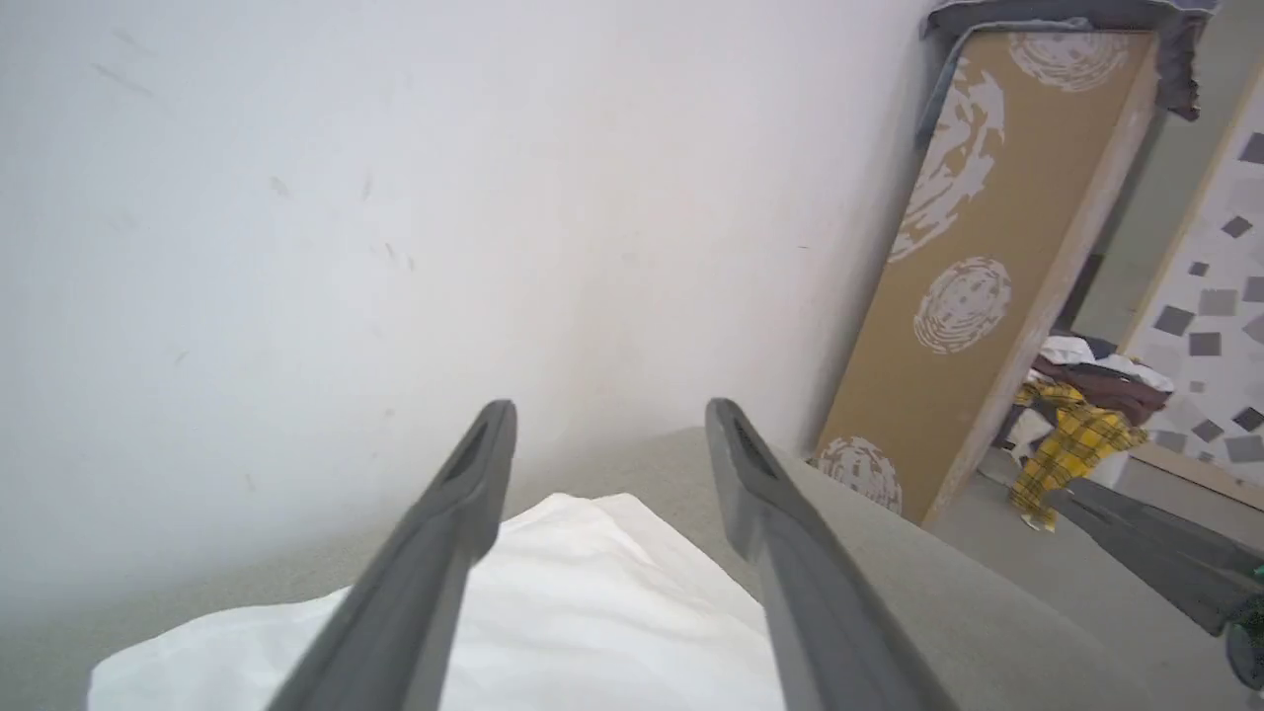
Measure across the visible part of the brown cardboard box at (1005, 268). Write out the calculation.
Real span: about 30.8 cm
Opposite edges: (899, 229), (1068, 291)
Apparent span = sqrt((1068 - 899)^2 + (291 - 229)^2) = 180 px
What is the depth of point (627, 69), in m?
0.524
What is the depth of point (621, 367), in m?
0.680
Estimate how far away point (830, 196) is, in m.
0.854
